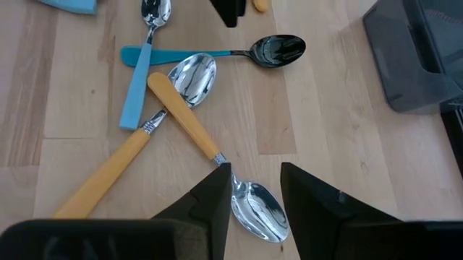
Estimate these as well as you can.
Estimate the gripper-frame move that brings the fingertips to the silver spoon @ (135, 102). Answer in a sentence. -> In the end effector's own frame, reaching the silver spoon @ (135, 102) takes a move of 9.6 cm left, 0.8 cm up and 10.3 cm forward.
